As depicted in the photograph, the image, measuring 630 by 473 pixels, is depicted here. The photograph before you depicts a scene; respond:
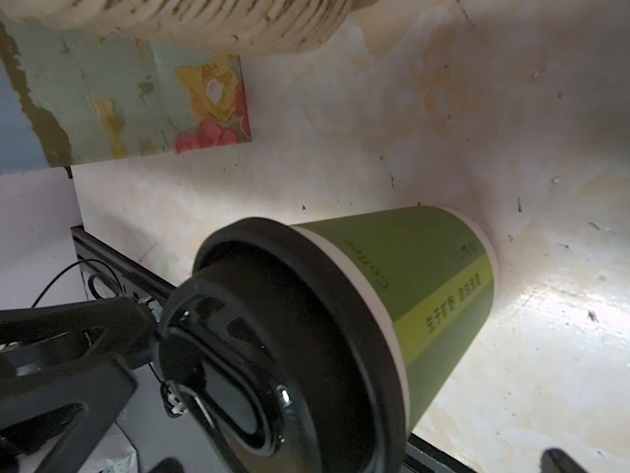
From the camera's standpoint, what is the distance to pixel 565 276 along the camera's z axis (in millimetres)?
152

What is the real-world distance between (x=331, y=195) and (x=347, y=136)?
0.036 meters

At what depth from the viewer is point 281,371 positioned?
0.096 meters

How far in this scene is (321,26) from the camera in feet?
0.522

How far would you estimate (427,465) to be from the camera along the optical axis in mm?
230

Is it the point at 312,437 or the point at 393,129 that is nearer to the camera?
the point at 312,437

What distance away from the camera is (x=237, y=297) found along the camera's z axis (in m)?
0.104

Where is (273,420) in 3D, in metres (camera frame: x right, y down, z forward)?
(-0.010, 0.045, 0.102)

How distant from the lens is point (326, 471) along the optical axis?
0.094m

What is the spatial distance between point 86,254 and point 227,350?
2.075ft

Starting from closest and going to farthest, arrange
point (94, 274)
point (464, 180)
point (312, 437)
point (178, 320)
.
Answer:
point (312, 437) < point (178, 320) < point (464, 180) < point (94, 274)

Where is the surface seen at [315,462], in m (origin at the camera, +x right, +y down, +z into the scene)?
(0.001, 0.052, 0.094)

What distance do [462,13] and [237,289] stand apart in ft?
0.474

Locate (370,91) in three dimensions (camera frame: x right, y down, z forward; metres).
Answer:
(0.030, -0.071, 0.207)

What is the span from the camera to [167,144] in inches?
9.85

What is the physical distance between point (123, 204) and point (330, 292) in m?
0.465

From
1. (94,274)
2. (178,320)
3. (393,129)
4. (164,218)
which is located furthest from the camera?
(94,274)

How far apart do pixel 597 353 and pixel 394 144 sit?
0.429 ft

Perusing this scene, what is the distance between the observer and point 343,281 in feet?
0.339

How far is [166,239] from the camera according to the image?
0.435 metres

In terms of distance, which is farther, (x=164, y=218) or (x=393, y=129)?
(x=164, y=218)

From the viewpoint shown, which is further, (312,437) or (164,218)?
(164,218)

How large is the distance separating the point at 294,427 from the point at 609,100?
0.486 feet
